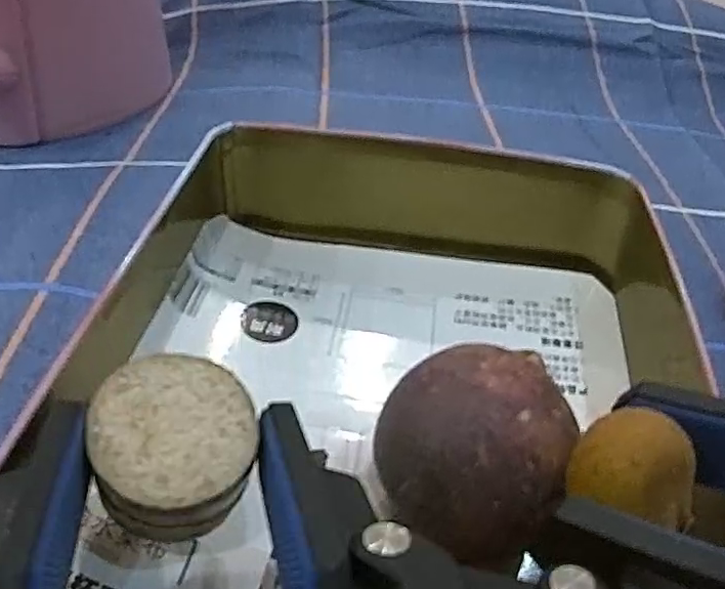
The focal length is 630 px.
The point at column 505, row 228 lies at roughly 22.2 cm from the camera.
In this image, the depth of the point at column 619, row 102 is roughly 36.0 cm.
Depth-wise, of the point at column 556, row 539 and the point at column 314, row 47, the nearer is the point at column 556, row 539.
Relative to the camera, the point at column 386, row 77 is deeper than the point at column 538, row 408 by 22.9 cm.
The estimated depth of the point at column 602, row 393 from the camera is 18.8 cm.
